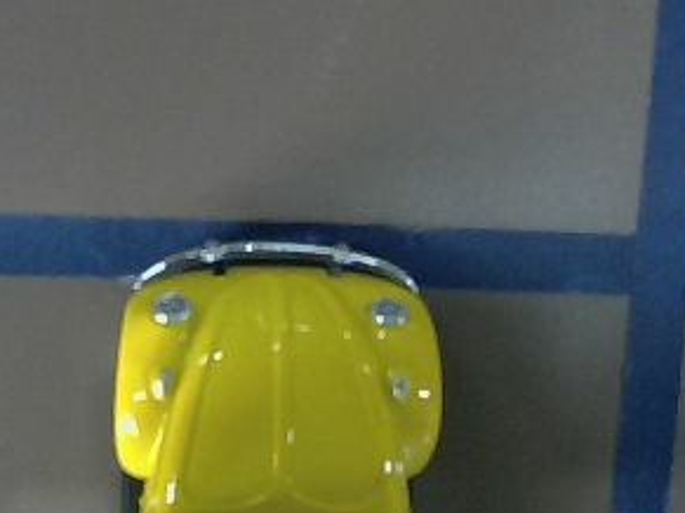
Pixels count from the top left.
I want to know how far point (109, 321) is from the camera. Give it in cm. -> Measured from the camera, point (109, 321) is 17.3 cm away.
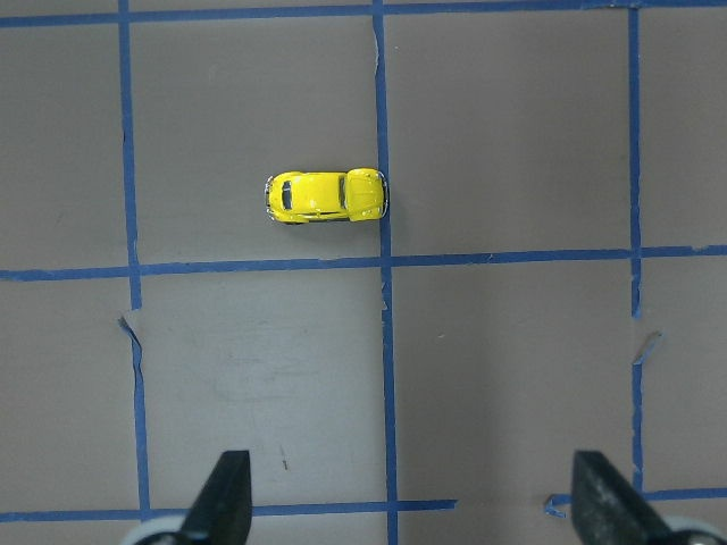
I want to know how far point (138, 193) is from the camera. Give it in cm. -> Measured from the camera, point (138, 193) is 50.1 cm away.
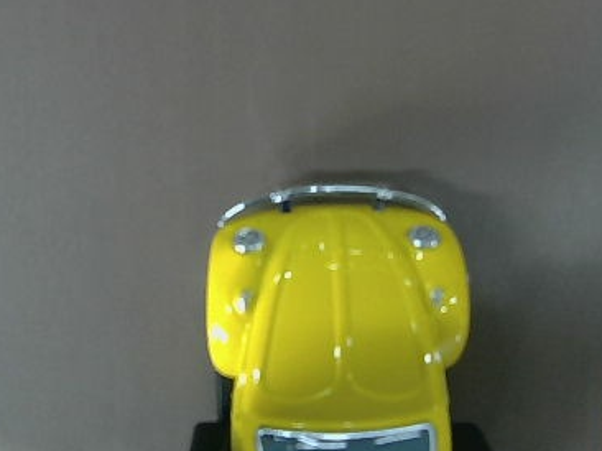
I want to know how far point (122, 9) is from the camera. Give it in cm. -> Measured from the camera, point (122, 9) is 14.5 cm away.
